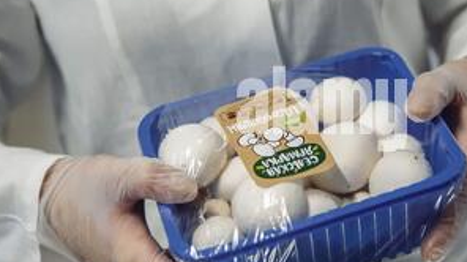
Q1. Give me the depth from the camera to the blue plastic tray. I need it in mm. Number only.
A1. 821

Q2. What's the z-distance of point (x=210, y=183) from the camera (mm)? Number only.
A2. 864

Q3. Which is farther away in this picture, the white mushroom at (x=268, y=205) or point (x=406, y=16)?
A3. point (x=406, y=16)

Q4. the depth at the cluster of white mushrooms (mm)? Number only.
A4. 824

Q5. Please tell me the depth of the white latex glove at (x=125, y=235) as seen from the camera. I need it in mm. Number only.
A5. 882

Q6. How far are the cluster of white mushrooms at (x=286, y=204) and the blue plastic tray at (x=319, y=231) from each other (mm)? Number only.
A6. 28

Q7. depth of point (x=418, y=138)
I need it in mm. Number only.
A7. 895

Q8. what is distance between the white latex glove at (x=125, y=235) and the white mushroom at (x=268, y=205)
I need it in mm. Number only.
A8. 122

